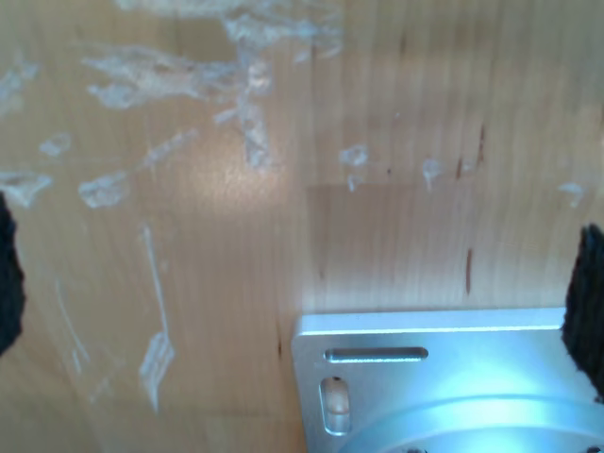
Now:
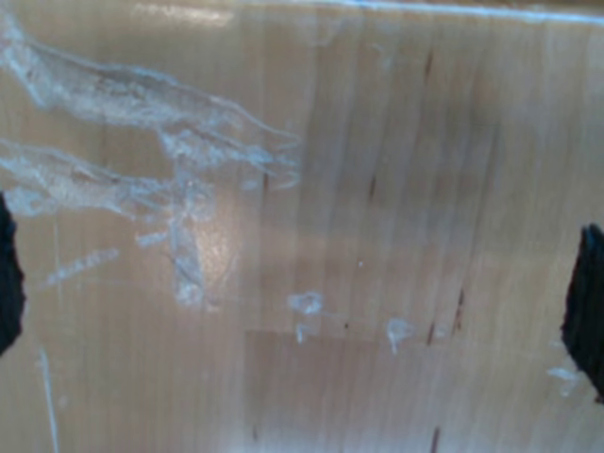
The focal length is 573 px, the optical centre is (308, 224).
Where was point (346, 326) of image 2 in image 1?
[389, 171]
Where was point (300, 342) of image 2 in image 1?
[352, 190]
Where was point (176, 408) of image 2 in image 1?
[255, 260]
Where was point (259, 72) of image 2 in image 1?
out of view
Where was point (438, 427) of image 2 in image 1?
[471, 248]
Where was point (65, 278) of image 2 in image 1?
[157, 159]
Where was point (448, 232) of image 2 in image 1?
[468, 77]
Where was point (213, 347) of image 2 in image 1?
[282, 204]
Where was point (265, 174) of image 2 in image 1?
[313, 45]
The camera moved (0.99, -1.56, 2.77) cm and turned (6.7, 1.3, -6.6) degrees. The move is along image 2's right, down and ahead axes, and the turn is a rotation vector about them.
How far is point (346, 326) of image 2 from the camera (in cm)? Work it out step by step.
Match in image 1: (389, 171)
Lens distortion: small
Without the rotation = (389, 171) rotated by (-6.7, -1.3, 6.6) degrees = (377, 247)
Shift in y = 247 − 326 = -79 px
Pixels from centre = 247 − 224 = 23 px
Depth = (focal length × move down − pixels from centre × move ahead) / shift = (573 × (-1.56) − 23 × 2.77) / (-79) = (-893.88 − 63.71) / (-79) = -957.59 / (-79) = 12.1 cm
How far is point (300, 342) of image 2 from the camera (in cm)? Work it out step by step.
Match in image 1: (352, 190)
Lens distortion: small
Without the rotation = (352, 190) rotated by (-6.7, -1.3, 6.6) degrees = (339, 261)
Shift in y = 261 − 342 = -81 px
Pixels from centre = 261 − 224 = 37 px
Depth = (focal length × move down − pixels from centre × move ahead) / shift = (573 × (-1.56) − 37 × 2.77) / (-81) = (-893.88 − 102.49) / (-81) = -996.37 / (-81) = 12.3 cm
